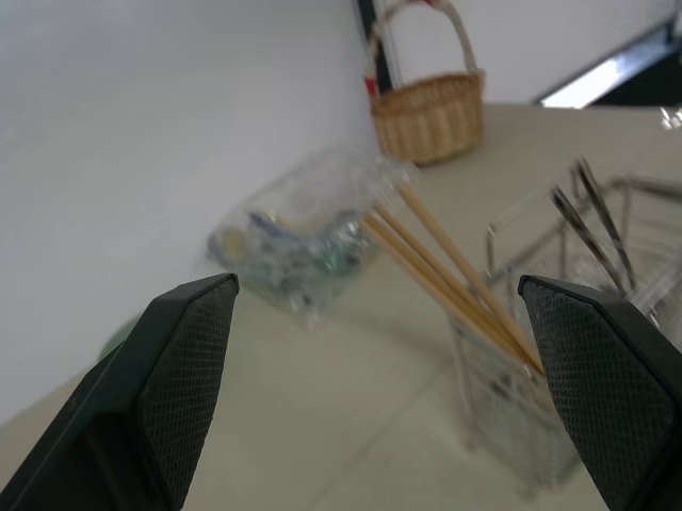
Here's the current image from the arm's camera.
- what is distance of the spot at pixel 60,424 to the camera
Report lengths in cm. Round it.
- ~6 cm.
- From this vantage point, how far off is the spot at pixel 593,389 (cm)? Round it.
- ~8 cm.
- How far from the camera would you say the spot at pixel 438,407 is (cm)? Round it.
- ~38 cm.
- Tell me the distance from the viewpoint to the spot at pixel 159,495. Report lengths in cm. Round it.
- ~6 cm.
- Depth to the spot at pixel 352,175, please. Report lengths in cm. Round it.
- ~63 cm.
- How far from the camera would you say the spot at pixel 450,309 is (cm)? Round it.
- ~26 cm.
